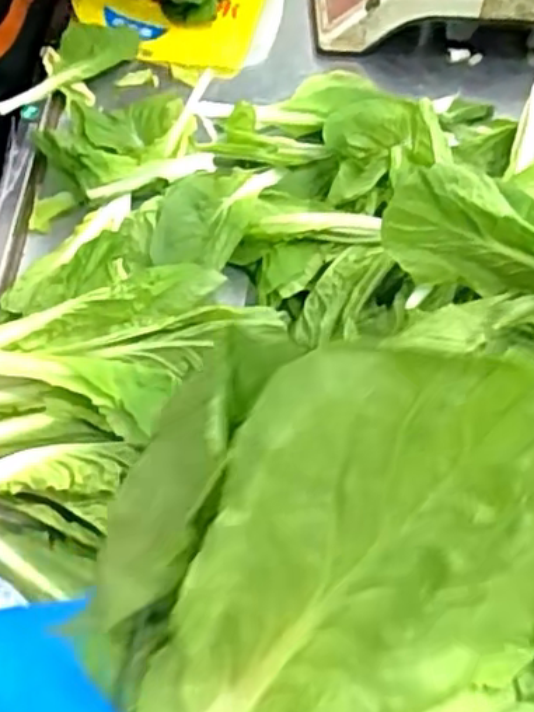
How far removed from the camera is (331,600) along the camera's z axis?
0.252 m

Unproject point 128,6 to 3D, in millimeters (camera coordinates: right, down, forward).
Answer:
(-136, -343, 818)

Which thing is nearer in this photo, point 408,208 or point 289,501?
point 289,501

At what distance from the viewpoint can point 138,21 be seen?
0.815 meters

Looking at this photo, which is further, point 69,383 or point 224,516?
point 69,383

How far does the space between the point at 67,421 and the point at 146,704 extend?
0.267m

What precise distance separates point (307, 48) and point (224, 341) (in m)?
0.649

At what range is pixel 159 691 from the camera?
0.272 m

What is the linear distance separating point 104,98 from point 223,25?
0.537ft

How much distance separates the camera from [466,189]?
1.735ft

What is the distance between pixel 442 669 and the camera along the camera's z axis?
9.89 inches

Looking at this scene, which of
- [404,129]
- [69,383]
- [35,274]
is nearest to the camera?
[69,383]

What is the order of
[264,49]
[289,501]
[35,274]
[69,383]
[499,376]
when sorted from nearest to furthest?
[499,376], [289,501], [69,383], [35,274], [264,49]

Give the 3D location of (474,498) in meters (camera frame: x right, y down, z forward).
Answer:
(0.056, 0.039, 0.230)

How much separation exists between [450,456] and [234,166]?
0.531 m

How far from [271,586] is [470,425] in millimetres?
77

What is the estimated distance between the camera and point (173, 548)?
0.236m

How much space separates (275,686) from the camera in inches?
10.49

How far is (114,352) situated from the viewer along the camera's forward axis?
20.27 inches

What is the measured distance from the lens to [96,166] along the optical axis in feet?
2.176

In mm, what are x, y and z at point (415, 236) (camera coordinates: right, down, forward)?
(96, -78, 546)

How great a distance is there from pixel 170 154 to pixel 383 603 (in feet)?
1.671
